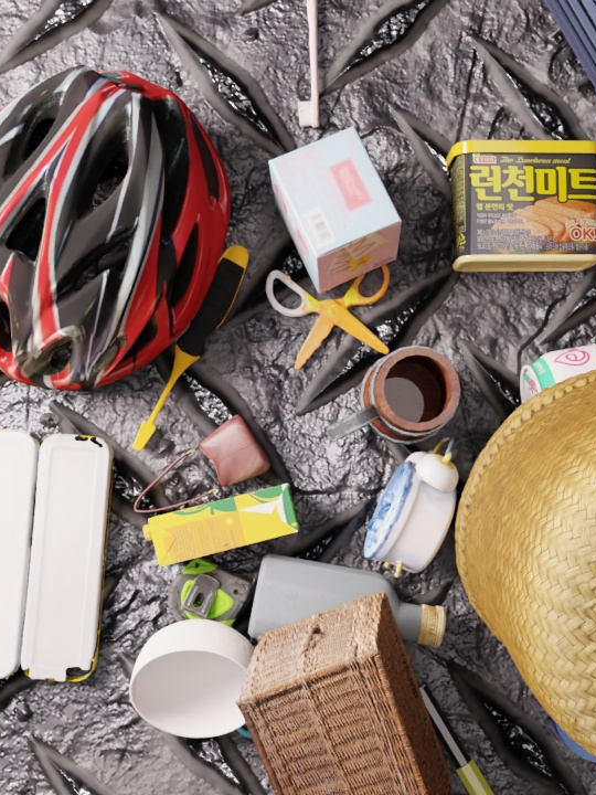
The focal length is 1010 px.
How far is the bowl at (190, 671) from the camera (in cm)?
83.0
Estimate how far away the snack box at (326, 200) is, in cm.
85.0
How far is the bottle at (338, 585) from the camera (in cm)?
85.9
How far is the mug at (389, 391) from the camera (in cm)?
84.0
